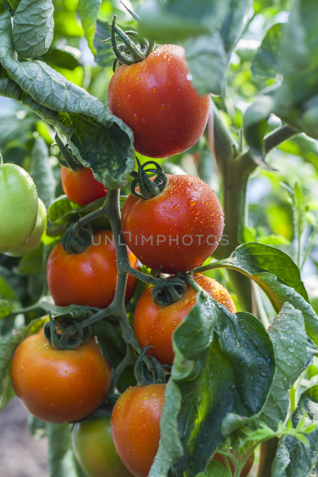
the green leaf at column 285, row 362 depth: 14.9 inches
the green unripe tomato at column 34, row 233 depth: 19.5 inches
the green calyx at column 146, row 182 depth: 16.3 inches
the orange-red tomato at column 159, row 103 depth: 15.3 inches
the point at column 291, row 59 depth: 12.3 inches
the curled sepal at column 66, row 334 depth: 18.6 inches
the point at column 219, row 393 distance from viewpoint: 15.3 inches
